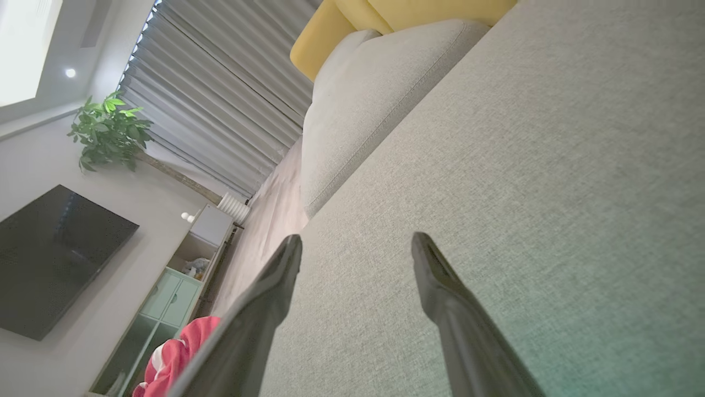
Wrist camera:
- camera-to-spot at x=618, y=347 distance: 3.9 inches.
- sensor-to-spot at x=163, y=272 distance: 86.4 inches.
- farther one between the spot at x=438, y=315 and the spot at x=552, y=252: The spot at x=552, y=252.
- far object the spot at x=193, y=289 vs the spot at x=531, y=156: The spot at x=193, y=289.
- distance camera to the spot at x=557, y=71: 7.6 inches.
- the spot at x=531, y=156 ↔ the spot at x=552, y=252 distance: 2.7 inches.
